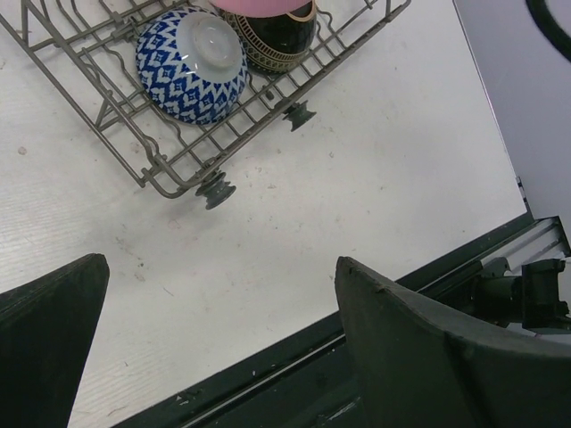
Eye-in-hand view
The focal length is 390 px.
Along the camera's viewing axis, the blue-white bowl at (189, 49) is 34 centimetres out.
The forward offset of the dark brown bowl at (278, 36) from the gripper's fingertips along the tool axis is 32 centimetres.
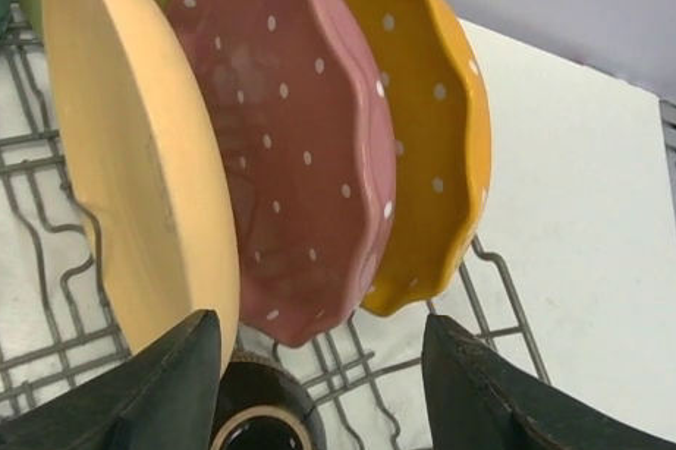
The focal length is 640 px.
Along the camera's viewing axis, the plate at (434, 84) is 27 centimetres out.
